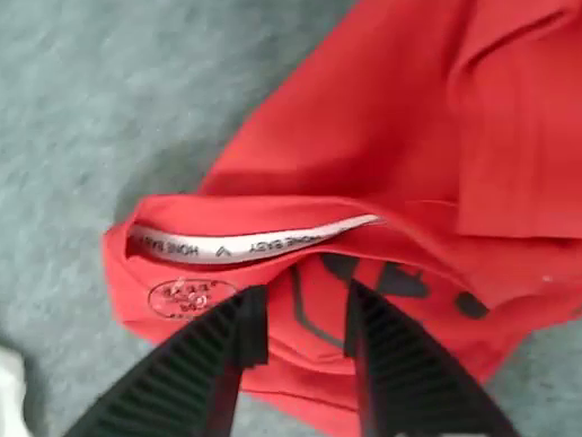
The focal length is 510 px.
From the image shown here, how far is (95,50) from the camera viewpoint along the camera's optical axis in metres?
0.20

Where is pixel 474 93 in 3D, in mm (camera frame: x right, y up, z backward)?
(58, 40, -161)

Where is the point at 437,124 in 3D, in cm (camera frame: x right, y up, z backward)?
(5.0, 3.2, -17.3)

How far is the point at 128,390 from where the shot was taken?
93 mm

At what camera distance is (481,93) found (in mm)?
158

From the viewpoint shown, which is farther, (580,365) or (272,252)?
(580,365)

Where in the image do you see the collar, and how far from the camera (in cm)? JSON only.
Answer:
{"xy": [252, 241], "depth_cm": 16.9}

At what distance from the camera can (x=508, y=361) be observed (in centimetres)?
21.5

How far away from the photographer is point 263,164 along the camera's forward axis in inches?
6.80

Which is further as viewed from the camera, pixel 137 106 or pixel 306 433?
pixel 306 433

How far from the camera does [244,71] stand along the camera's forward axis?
19.8cm

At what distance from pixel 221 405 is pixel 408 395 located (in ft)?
0.12

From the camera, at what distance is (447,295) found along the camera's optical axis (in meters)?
0.18

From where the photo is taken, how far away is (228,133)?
0.667ft

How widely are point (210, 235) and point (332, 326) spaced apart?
0.185 feet

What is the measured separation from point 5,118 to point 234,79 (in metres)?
0.10

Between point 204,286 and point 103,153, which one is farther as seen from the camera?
point 103,153

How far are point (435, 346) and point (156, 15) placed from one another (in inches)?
6.34
